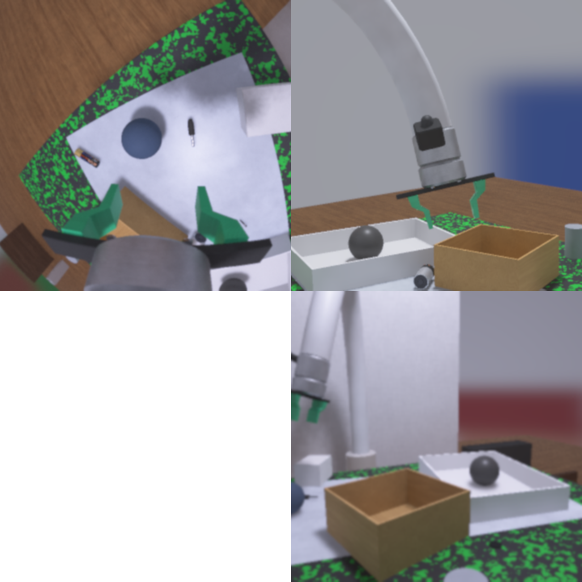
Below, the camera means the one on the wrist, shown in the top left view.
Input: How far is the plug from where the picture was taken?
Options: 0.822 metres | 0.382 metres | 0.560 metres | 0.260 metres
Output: 0.260 metres
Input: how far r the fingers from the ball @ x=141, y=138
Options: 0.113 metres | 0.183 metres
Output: 0.113 metres
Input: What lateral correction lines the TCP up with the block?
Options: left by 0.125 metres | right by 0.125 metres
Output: right by 0.125 metres
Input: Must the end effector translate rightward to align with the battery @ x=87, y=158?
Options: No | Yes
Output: No
